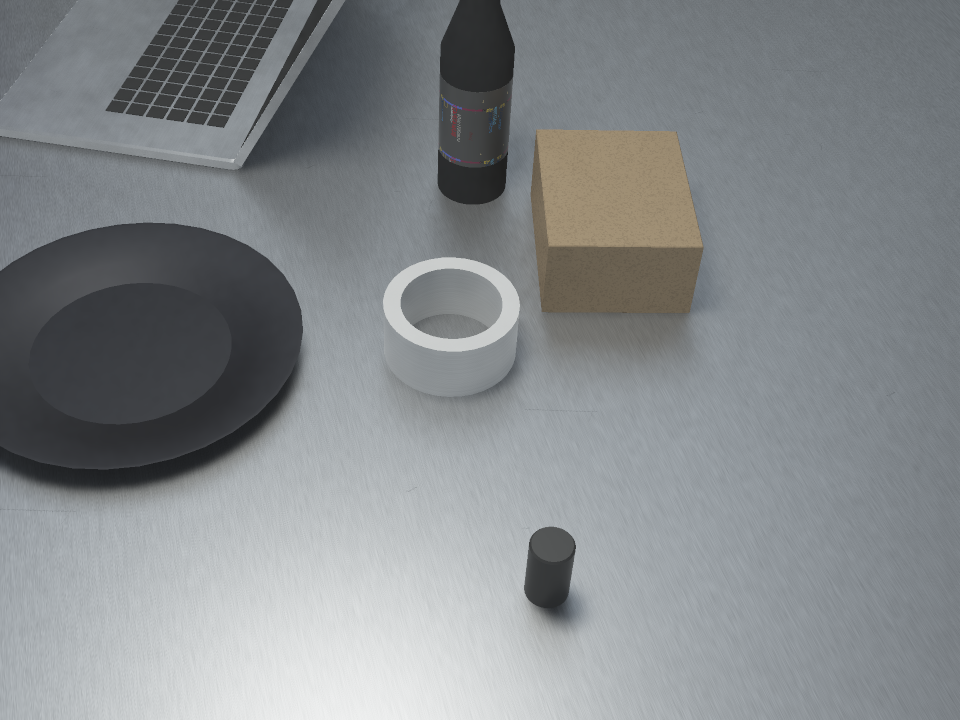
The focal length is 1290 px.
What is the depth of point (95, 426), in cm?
91.3
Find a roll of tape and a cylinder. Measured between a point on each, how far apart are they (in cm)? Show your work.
Roll of tape: at (457, 297), depth ≈ 100.3 cm
Cylinder: at (549, 567), depth ≈ 79.6 cm
Offset in the image plane ≈ 18.7 cm
Depth offset = 100.3 − 79.6 = 20.7 cm
Straight-line distance = √(offset in the image plane² + depth offset²) = √(18.7² + 20.7²) = 27.9 cm
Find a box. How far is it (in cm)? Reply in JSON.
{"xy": [613, 222], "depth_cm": 99.3}
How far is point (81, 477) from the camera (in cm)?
88.8
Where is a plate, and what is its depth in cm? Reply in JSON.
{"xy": [139, 344], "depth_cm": 97.3}
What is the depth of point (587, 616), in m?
0.826
